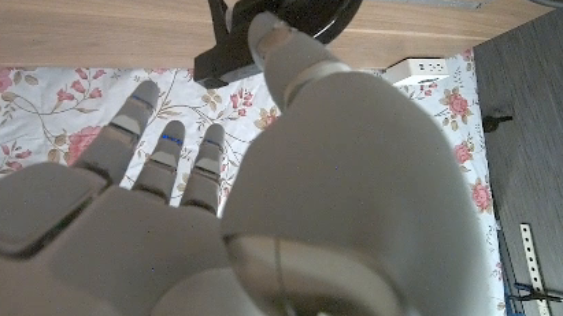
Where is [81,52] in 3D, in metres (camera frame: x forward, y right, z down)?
(0.445, -0.332, -0.162)

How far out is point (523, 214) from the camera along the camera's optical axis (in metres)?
1.897

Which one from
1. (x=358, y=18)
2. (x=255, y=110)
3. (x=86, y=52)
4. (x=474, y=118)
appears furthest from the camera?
(x=474, y=118)

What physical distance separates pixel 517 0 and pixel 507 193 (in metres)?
1.579

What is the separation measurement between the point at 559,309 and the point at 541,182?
576 millimetres

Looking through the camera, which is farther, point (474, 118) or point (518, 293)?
point (518, 293)

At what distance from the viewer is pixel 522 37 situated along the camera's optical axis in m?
1.875

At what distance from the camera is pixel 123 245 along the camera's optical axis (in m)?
0.058

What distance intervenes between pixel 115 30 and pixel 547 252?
2199 mm

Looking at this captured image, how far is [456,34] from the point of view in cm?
74.0

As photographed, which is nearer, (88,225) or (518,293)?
(88,225)

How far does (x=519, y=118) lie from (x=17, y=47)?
2.213 metres

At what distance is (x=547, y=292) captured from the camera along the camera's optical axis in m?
1.854

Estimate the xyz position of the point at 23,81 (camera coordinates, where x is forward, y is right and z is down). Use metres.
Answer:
(0.457, -0.453, -0.124)

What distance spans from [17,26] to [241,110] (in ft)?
1.375

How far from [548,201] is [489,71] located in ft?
2.246

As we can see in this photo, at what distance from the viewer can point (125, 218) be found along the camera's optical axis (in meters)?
0.062

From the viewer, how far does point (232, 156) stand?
64.1 centimetres

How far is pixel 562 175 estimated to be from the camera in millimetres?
1803

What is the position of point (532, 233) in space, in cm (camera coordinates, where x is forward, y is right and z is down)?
(188.3, 126.2, 35.0)

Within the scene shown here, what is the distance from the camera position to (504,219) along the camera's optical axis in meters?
1.948

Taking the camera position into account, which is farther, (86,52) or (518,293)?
(518,293)

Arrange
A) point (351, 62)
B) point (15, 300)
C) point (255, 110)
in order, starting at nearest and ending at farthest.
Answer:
point (15, 300) < point (255, 110) < point (351, 62)
